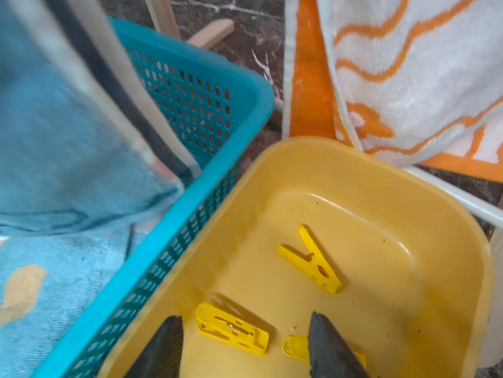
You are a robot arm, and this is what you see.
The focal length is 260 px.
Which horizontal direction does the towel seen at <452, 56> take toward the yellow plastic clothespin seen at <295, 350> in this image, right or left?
left
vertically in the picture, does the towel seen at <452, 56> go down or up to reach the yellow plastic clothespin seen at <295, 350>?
down
